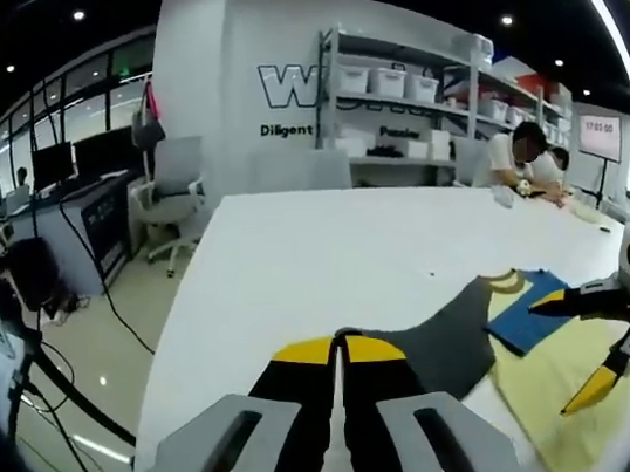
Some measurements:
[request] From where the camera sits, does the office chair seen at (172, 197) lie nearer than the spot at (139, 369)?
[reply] nope
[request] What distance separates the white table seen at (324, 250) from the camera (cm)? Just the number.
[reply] 54.0
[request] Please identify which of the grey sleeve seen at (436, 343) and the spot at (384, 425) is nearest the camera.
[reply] spot at (384, 425)
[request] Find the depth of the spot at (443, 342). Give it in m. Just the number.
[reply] 0.287
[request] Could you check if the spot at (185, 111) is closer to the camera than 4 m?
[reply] yep
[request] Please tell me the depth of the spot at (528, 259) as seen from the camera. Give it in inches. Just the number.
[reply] 18.1
